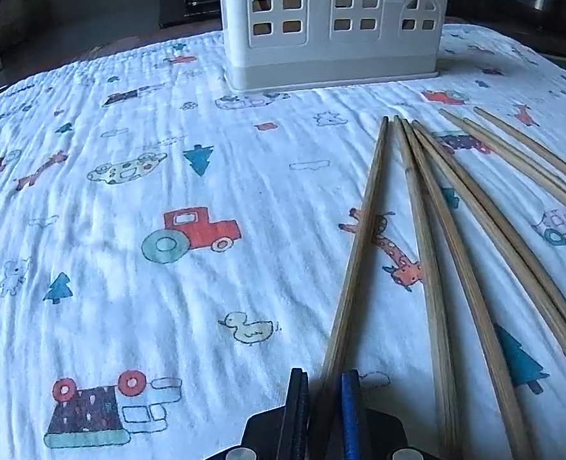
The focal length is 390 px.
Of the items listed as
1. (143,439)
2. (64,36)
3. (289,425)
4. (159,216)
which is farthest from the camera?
(64,36)

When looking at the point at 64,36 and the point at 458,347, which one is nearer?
the point at 458,347

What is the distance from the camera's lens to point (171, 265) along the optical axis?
0.165m

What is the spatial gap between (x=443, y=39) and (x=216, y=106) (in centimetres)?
34.6

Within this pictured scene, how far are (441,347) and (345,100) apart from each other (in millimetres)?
210

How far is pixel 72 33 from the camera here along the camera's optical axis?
68.9 centimetres

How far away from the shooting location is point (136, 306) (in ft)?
0.492

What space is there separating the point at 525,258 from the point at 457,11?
0.845m

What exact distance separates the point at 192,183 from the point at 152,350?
10.0 centimetres

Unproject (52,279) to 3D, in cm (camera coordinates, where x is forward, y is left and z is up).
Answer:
(16.3, 11.1, -2.0)

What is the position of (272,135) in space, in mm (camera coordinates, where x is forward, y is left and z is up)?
(242, 7, 60)

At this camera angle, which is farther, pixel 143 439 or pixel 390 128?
pixel 390 128

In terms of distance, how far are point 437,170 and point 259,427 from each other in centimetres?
17.6

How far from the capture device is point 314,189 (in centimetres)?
19.9

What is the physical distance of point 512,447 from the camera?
0.098 m

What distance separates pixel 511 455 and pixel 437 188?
0.133 m

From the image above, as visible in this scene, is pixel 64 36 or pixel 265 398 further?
pixel 64 36

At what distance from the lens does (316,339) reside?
0.136 m

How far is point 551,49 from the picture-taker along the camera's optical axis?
72.3 cm

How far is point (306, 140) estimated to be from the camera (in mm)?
235

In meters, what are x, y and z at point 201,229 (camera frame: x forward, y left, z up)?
(0.181, 0.038, 0.001)

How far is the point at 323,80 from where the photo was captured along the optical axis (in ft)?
1.000

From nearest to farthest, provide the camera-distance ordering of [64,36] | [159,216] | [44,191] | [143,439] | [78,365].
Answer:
[143,439]
[78,365]
[159,216]
[44,191]
[64,36]
